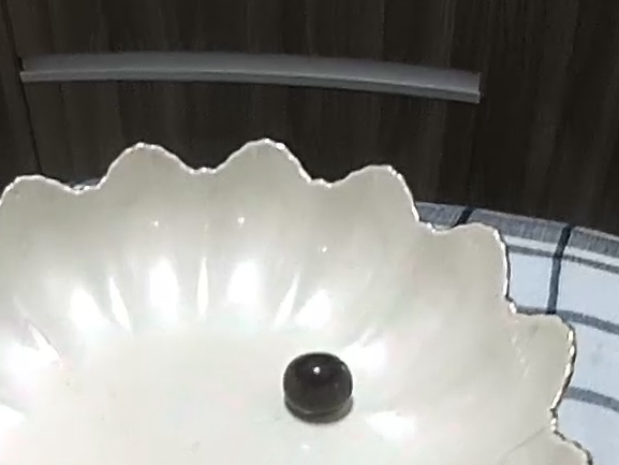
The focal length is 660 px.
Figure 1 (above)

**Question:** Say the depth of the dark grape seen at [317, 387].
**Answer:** About 26.5 cm.

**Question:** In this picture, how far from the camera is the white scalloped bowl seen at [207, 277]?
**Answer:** That's 32.7 cm.

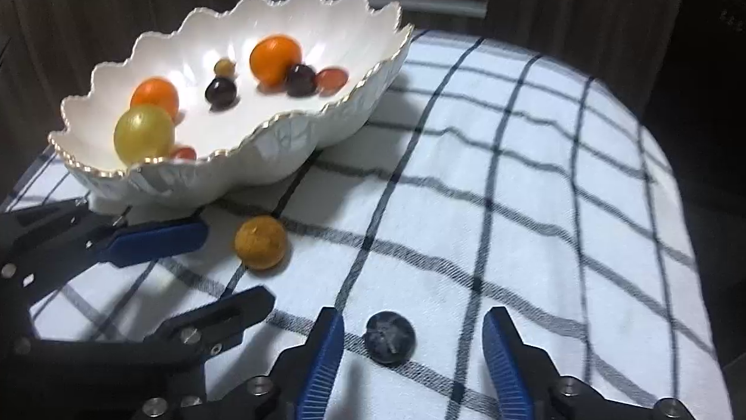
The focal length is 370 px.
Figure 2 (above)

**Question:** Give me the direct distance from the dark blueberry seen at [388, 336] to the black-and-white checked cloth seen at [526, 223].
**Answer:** About 10.0 cm apart.

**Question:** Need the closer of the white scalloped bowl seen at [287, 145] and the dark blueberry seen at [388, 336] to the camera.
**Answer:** It's the dark blueberry.

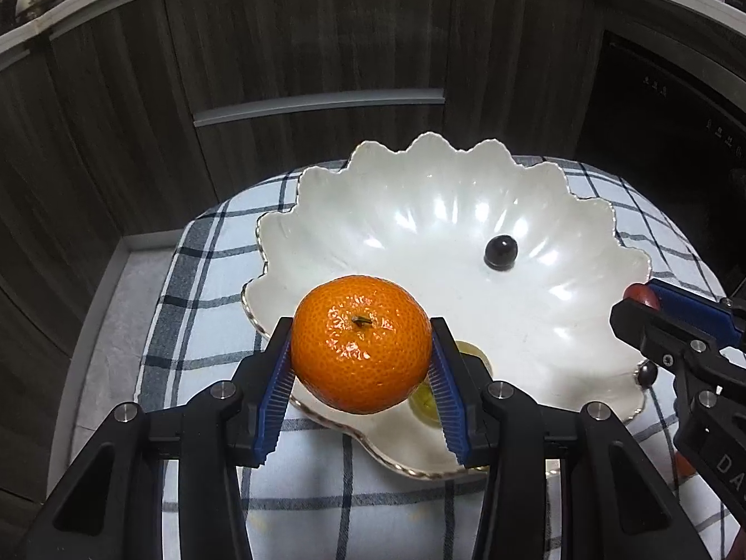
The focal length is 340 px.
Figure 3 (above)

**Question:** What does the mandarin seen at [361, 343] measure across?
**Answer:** Just about 4.2 cm.

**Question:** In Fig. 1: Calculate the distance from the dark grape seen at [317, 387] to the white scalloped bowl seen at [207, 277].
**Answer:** Straight line: 9.2 cm.

